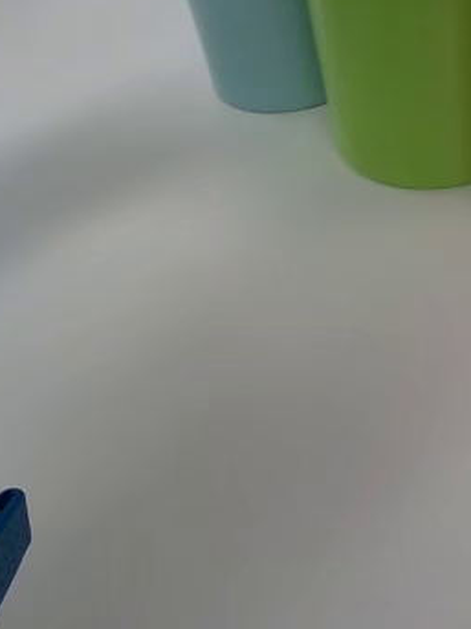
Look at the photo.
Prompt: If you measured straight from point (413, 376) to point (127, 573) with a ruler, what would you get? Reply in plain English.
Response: Point (127, 573) lies at a distance from point (413, 376) of about 170 millimeters.

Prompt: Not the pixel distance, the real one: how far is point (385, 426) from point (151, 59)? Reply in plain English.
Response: In the real scene, point (385, 426) and point (151, 59) are separated by 494 millimeters, point to point.

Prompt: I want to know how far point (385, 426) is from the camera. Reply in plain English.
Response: The camera sees point (385, 426) at a depth of 356 millimeters.

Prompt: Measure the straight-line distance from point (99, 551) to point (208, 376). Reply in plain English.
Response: Going straight from point (99, 551) to point (208, 376) covers 109 millimeters.

